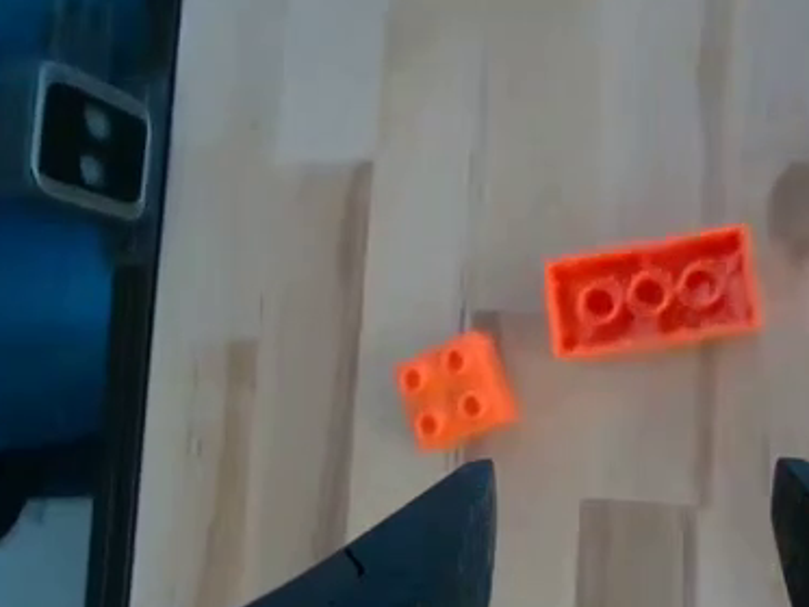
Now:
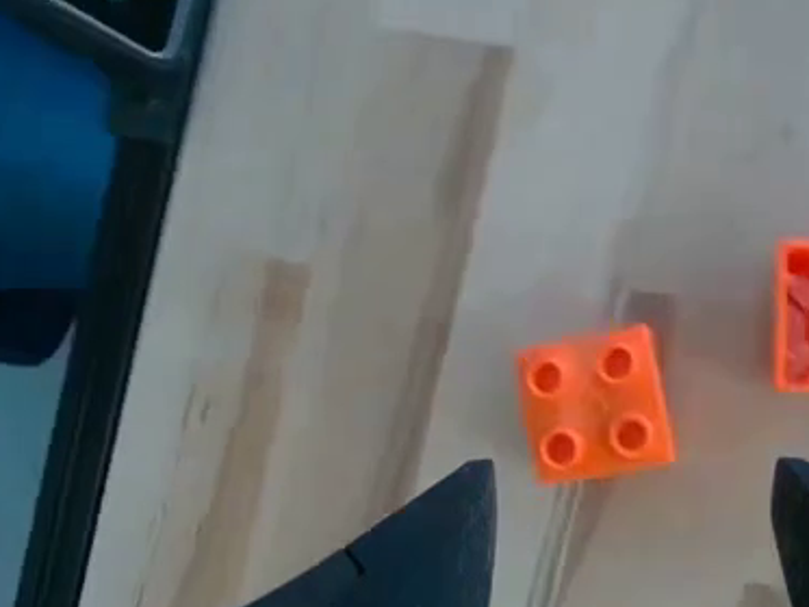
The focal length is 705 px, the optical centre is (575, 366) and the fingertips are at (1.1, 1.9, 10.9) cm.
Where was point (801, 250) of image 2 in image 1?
[559, 265]
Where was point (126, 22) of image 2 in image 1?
[110, 191]
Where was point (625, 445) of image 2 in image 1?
[468, 414]
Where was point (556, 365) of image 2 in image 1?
[416, 370]
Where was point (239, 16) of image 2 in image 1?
[186, 172]
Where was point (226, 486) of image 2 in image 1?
[222, 497]
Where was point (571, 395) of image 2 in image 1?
[429, 389]
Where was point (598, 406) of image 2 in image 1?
[447, 391]
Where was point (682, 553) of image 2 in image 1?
[534, 487]
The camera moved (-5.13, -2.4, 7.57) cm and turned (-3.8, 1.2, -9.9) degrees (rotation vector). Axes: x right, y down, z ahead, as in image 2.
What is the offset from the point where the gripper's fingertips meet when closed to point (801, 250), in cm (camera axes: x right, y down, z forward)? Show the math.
Match in image 1: (559, 265)
Lens distortion: small
Corrected for the turn = (559, 265) rotated by (3.8, -1.2, 9.9) degrees = (566, 214)
Shift in x = 566 - 801 = -235 px
Pixels from centre = 566 - 575 = -9 px
Depth = (focal length * move right - pixels from centre * move ahead) / shift = (705 * (-5.13) - (-9) * 7.57) / (-235) = (-3616.65 - (-68.13)) / (-235) = -3548.52 / (-235) = 15.1 cm
Right of the camera = (x - centre x) * depth / focal length = (801 - 575) * 15.1 / 705 = 4.8 cm
Down from the camera = (y - centre y) * depth / focal length = (250 - 366) * 15.1 / 705 = -2.5 cm
From the fingertips = (right, down, depth) - fingertips = (4.8, -2.5, 15.1) - (1.1, 1.9, 10.9) = (3.7, -4.4, 4.2) cm
Would closing now pinch that exact spot? no
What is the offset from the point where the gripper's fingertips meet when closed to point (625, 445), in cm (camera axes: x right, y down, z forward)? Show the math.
Match in image 1: (468, 414)
Lens distortion: small
Corrected for the turn = (468, 414) rotated by (3.8, -1.2, 9.9) degrees = (450, 347)
Shift in x = 450 - 625 = -175 px
Pixels from centre = 450 - 575 = -125 px
Depth = (focal length * move right - pixels from centre * move ahead) / shift = (705 * (-5.13) - (-125) * 7.57) / (-175) = (-3616.65 - (-946.25)) / (-175) = -2670.4 / (-175) = 15.3 cm
Right of the camera = (x - centre x) * depth / focal length = (625 - 575) * 15.3 / 705 = 1.1 cm
Down from the camera = (y - centre y) * depth / focal length = (445 - 366) * 15.3 / 705 = 1.7 cm
From the fingertips = (right, down, depth) - fingertips = (1.1, 1.7, 15.3) - (1.1, 1.9, 10.9) = (0.0, -0.2, 4.4) cm
Would closing now pinch that exact spot? no
